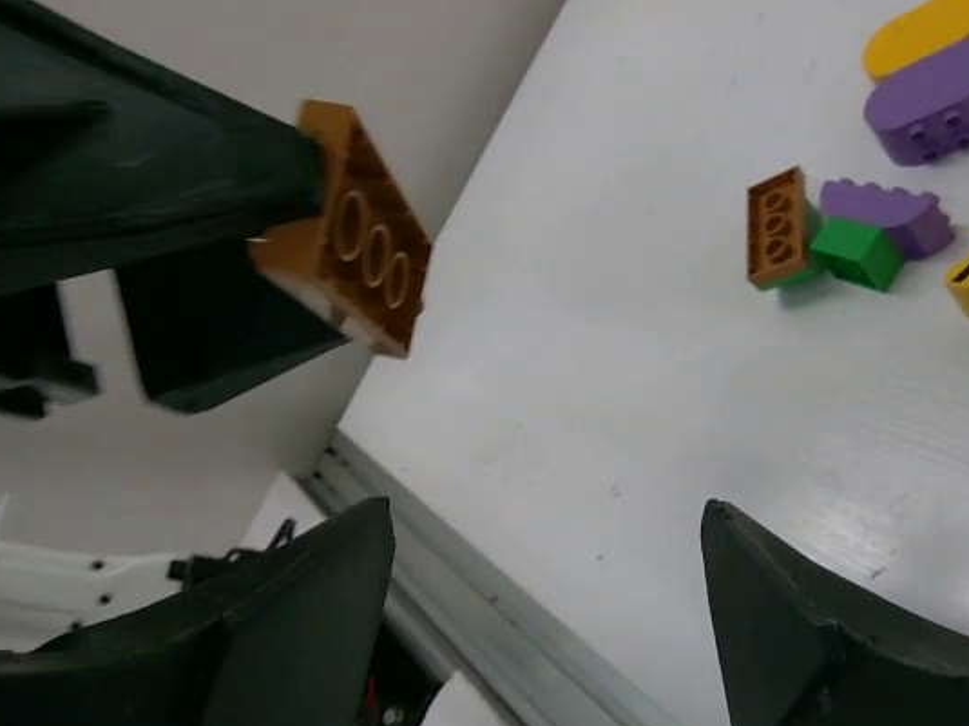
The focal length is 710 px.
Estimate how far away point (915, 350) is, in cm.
33.3
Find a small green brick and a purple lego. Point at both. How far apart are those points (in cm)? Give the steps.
Small green brick: at (855, 250), depth ≈ 33.9 cm
Purple lego: at (940, 105), depth ≈ 33.7 cm
Gap across the image ≈ 8.0 cm
Depth gap = 33.9 - 33.7 = 0.2 cm
Straight-line distance = √(gap across the image² + depth gap²) = √(8.0² + 0.2²) = 8.0 cm
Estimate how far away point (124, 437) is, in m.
0.667
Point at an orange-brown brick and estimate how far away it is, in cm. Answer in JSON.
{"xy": [364, 252], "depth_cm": 13.2}
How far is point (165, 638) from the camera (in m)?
0.077
